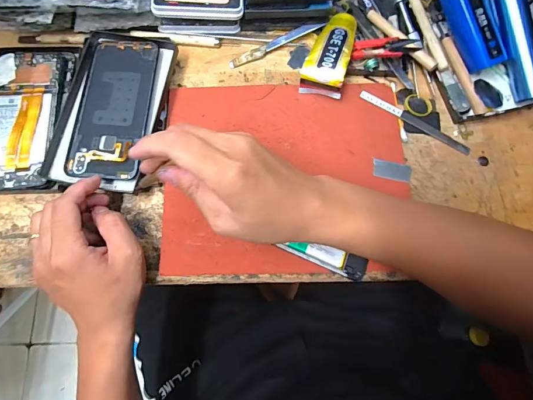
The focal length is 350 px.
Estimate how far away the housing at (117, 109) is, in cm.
36.8
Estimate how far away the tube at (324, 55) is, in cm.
39.1
